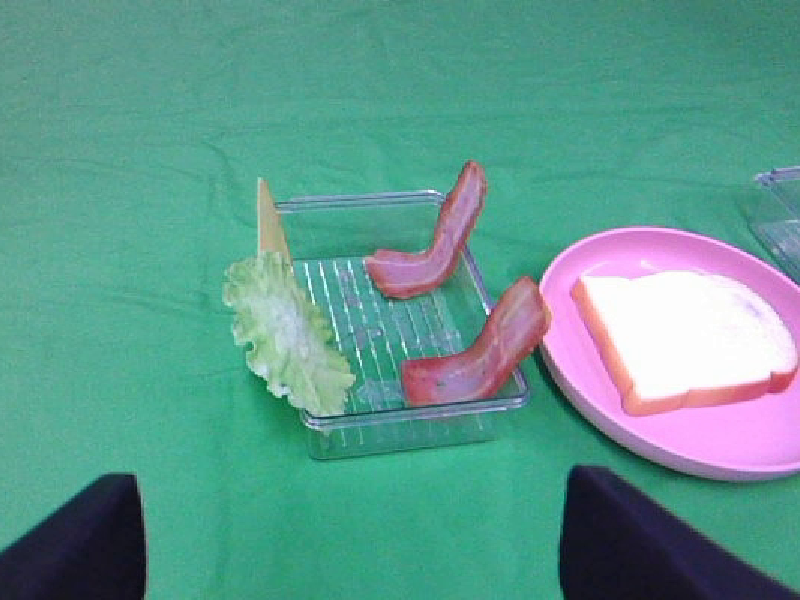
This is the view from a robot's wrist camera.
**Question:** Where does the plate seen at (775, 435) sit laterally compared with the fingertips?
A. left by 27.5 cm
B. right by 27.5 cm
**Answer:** B.

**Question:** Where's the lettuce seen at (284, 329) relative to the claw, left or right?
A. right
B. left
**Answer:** B.

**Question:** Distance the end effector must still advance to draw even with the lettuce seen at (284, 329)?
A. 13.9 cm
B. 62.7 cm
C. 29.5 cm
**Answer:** C.

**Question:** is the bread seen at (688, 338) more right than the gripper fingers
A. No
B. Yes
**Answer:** B.

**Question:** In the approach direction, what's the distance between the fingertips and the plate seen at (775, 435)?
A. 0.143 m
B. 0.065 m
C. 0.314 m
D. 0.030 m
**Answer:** C.

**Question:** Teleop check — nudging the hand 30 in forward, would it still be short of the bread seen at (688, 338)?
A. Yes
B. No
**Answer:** B.

